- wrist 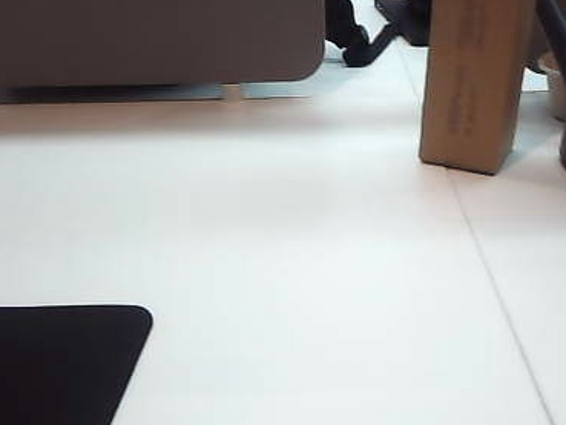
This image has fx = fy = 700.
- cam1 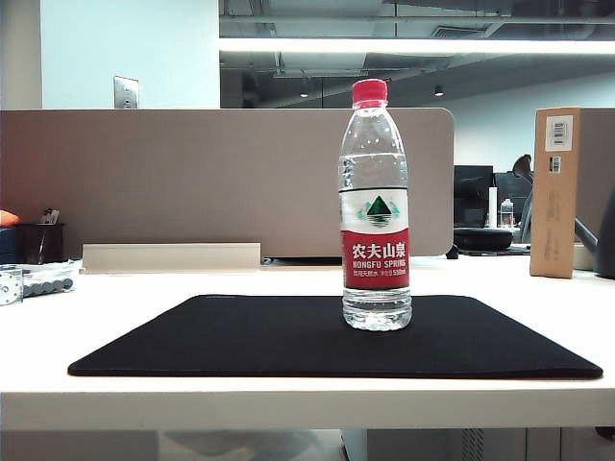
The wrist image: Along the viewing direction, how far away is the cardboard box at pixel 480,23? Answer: Close to 519 mm.
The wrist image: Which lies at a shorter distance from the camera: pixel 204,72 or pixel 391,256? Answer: Should be pixel 391,256.
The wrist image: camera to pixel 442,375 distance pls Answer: It's 342 mm away.
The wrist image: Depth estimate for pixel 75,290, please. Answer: The camera is 431 mm from pixel 75,290.
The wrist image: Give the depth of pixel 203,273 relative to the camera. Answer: Maybe 443 mm.
